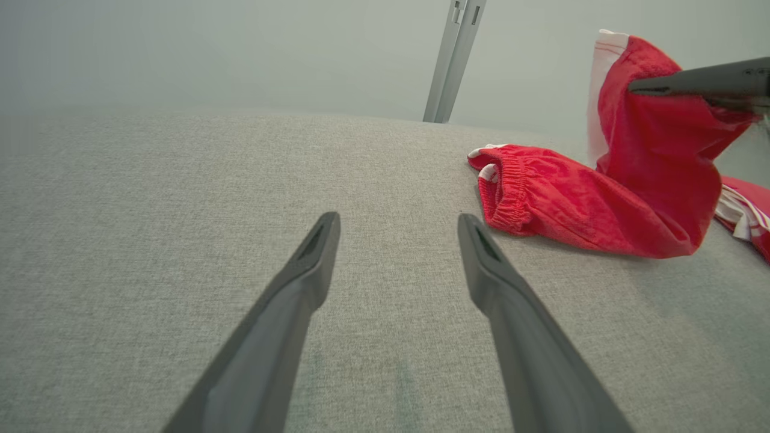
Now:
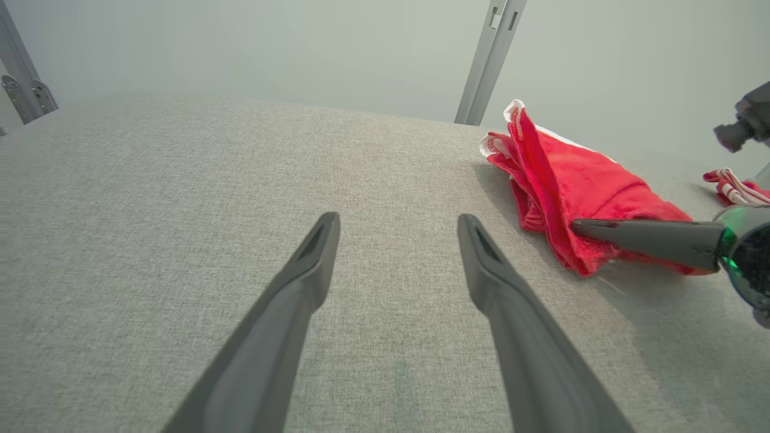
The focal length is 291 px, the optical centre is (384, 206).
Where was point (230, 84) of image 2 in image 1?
[186, 88]
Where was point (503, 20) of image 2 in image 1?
[466, 14]
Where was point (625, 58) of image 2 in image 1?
[585, 50]
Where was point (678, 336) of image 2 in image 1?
[645, 333]
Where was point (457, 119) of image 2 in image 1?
[425, 117]
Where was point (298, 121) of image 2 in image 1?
[252, 128]
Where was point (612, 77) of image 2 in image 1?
[574, 70]
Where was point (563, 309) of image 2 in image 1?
hidden
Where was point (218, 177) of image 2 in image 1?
[159, 196]
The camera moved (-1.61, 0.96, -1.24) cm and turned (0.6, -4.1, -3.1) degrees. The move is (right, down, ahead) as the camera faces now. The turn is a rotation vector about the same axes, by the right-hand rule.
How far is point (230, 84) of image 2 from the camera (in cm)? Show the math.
Same point in image 1: (186, 88)
Lens distortion: small
Without the rotation = (186, 88) rotated by (-0.6, 4.1, 3.1) degrees = (222, 87)
Parallax in x = 222 - 230 = -8 px, too small to triangulate
Estimated depth ≈ 65.6 cm
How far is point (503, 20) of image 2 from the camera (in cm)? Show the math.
Same point in image 1: (466, 14)
Lens distortion: small
Without the rotation = (466, 14) rotated by (-0.6, 4.1, 3.1) degrees = (499, 19)
Parallax in x = 499 - 503 = -4 px, too small to triangulate
Estimated depth ≈ 60.2 cm
